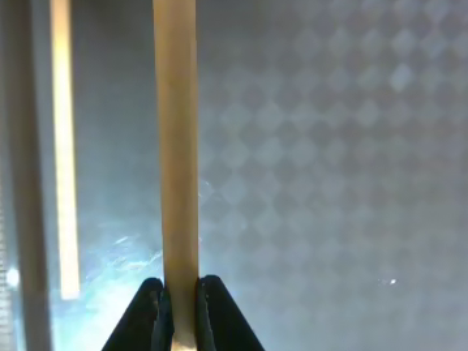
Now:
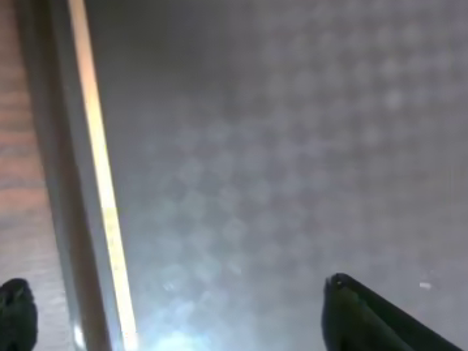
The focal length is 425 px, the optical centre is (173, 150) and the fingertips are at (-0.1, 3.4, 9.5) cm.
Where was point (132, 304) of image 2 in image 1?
[77, 253]
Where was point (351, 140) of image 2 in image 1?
[344, 116]
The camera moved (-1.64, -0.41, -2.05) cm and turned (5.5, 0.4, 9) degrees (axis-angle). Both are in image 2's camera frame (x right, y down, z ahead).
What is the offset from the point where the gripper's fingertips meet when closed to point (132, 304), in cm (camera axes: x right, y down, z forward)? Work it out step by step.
In image 1: (77, 253)
Lens distortion: small
Corrected for the turn = (77, 253) rotated by (-5.5, -0.4, -9) degrees = (92, 312)
Disparity in x = 92 - 132 = -40 px
Pixels from centre = 92 - 173 = -81 px
Depth = (focal length * move right - pixels from centre * move ahead) / disparity = (425 * (-1.64) - (-81) * (-2.05)) / (-40) = (-697 - 166.05) / (-40) = -863.05 / (-40) = 21.6 cm
Right of the camera = (x - centre x) * depth / focal length = (132 - 173) * 21.6 / 425 = -2.1 cm
Down from the camera = (y - centre y) * depth / focal length = (304 - 150) * 21.6 / 425 = 7.8 cm
Offset = (right, down, depth) - fingertips = (-2.1, 7.8, 21.6) - (-0.1, 3.4, 9.5) = (-2.0, 4.4, 12.1) cm
Between the fingers? no
